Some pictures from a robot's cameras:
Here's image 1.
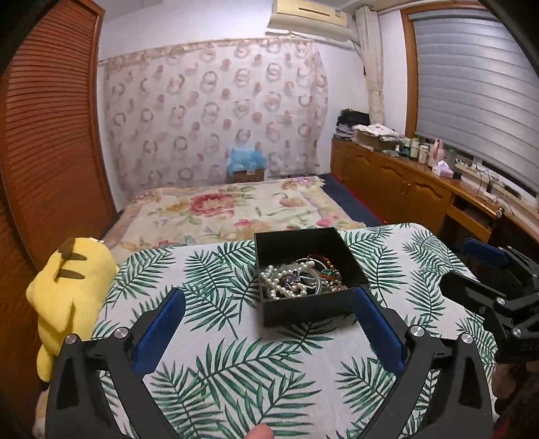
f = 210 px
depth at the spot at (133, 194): 185 cm
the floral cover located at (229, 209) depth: 111 cm
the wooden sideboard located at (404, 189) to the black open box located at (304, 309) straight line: 148 cm
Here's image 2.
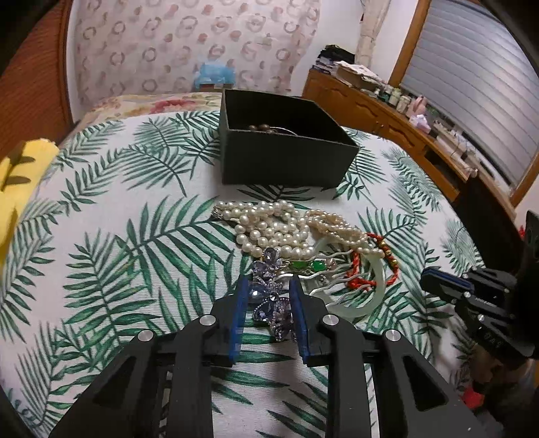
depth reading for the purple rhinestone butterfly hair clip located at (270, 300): 12 cm
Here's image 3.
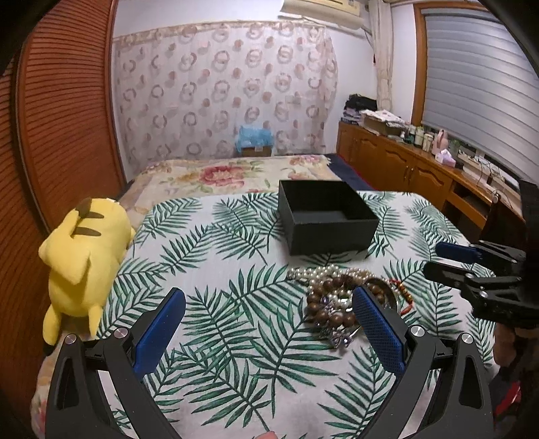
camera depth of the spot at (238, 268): 26 cm
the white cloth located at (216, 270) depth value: 26 cm
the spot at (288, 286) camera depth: 24 cm
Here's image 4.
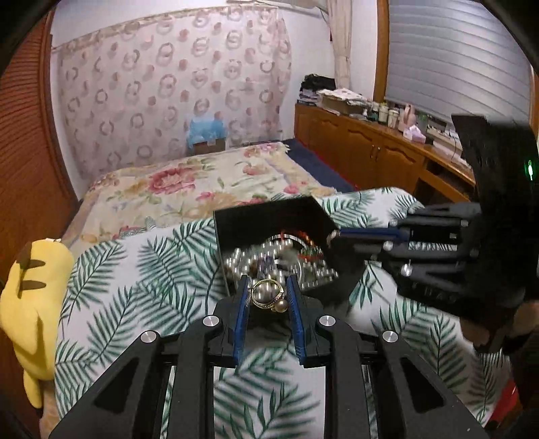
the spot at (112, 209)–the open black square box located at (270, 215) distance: 89 cm
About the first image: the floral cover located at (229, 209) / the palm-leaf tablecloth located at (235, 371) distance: 98 cm
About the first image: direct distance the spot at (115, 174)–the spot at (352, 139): 249 cm
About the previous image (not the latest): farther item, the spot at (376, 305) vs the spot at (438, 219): The spot at (438, 219)
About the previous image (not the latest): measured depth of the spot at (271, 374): 16 cm
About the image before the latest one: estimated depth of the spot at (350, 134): 191 cm
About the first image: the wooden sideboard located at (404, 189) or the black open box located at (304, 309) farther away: The wooden sideboard
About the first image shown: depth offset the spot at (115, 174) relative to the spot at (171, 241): 84 cm
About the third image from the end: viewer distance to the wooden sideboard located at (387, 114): 112 cm
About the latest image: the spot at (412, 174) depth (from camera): 105 cm
